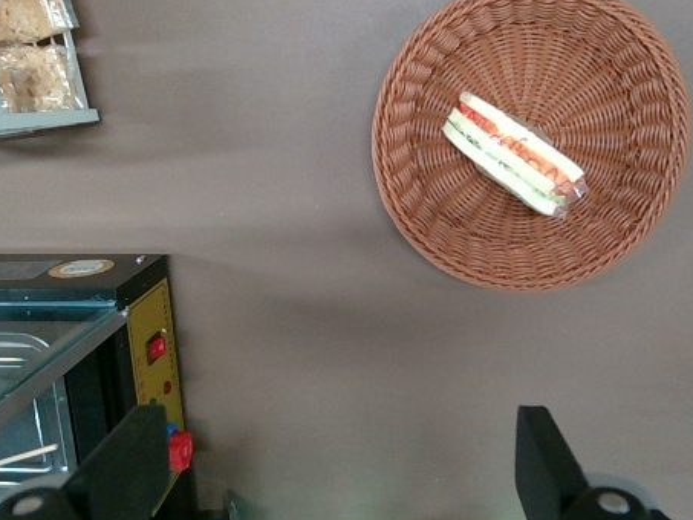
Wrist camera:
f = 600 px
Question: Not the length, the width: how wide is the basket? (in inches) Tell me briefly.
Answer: 11.5 inches wide.

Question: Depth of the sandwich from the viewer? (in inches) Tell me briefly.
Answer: 20.5 inches or so.

